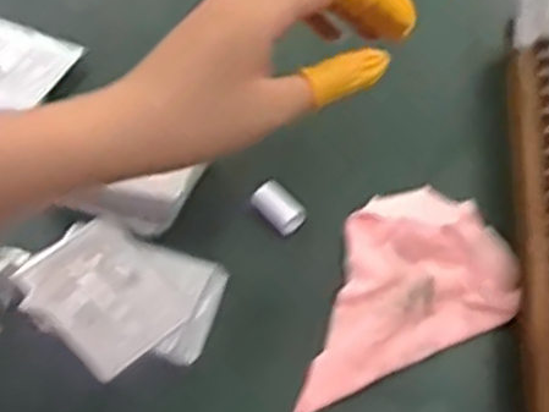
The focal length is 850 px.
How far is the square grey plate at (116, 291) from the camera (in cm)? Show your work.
Endpoints: (46, 248), (156, 345)
Physical span ≈ 7.9 cm
Span in pixels = sqrt((156 - 46)^2 + (345 - 248)^2) = 147 px
Distance = focal length * physical span / span in pixels = 850 * 7.9 / 147 = 45.7 cm
